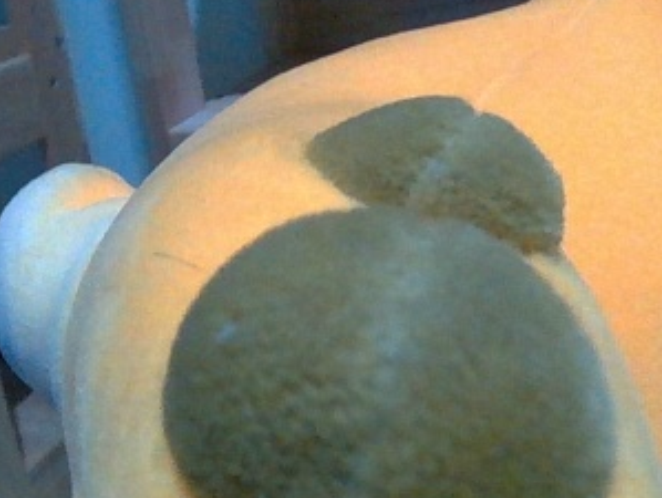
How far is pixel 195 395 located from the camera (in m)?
0.063

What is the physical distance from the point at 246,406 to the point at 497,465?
0.057 feet

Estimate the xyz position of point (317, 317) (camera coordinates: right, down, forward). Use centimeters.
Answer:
(-0.1, 0.5, 6.3)

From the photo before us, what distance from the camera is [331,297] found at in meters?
0.064

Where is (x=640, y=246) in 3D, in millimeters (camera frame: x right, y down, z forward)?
(41, 0, 122)

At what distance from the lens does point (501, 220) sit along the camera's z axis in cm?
7.3

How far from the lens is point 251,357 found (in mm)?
62

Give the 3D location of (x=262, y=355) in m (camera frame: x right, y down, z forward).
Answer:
(-0.005, 0.007, 0.062)

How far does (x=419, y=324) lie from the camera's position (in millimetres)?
63

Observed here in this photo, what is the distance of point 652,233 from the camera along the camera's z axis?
123 mm

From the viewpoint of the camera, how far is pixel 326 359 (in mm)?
61

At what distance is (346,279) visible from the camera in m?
0.065

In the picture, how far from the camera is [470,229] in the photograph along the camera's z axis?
7.2cm
